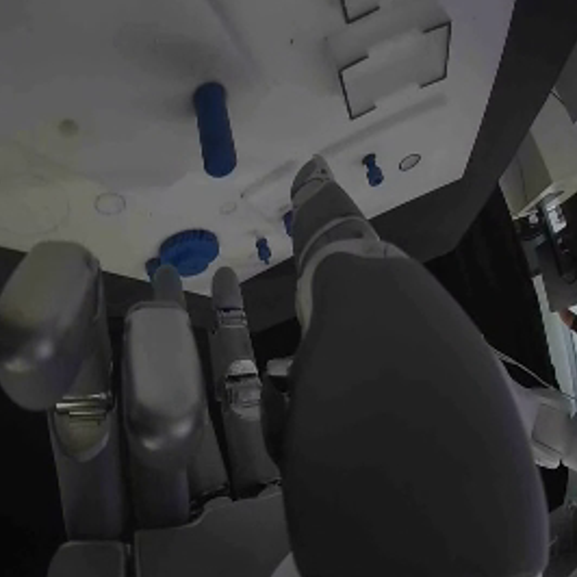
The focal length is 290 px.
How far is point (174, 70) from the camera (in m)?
0.110
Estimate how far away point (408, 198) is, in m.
0.331
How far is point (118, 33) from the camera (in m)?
0.083
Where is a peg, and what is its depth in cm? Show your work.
Pixel: (215, 129)
Endpoints: (206, 84), (222, 176)
Span in the image = √((222 − 206)² + (176 − 84)²) = 93 px
Real span ≈ 4.2 cm
Depth = focal length × real span / span in the image = 290 × 4.2 / 93 = 13.1 cm
